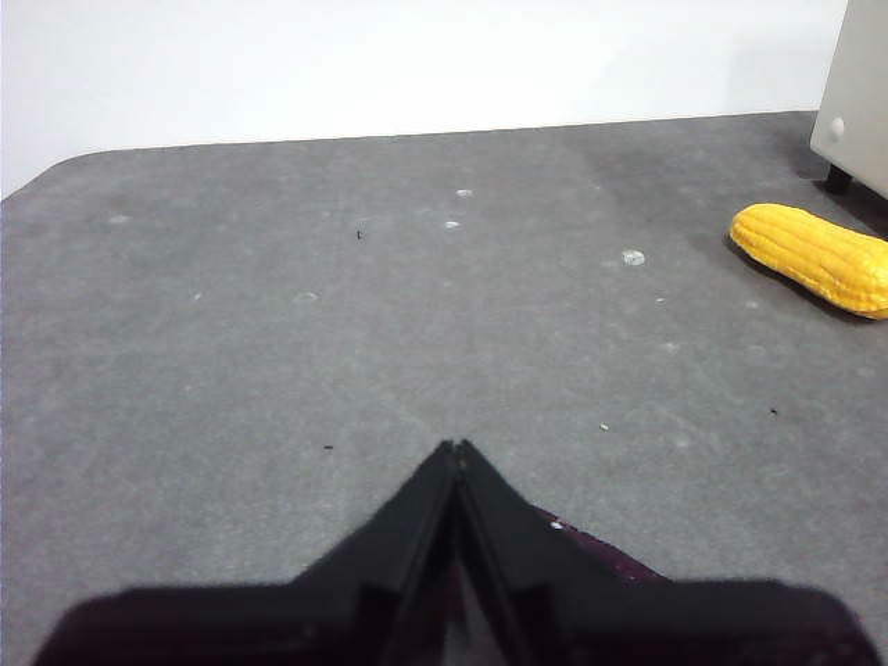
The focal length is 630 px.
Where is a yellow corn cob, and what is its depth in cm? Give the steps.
Location: (840, 262)
Opposite edges: (804, 285), (827, 222)
Span in pixels = √((827 - 804)² + (285 - 222)²) = 67 px
True span ≈ 4.3 cm
Distance = focal length · true span / span in pixels = 630 · 4.3 / 67 = 40.4 cm
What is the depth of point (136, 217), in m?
0.545
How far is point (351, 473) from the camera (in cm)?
28.7
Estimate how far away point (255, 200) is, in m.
0.568
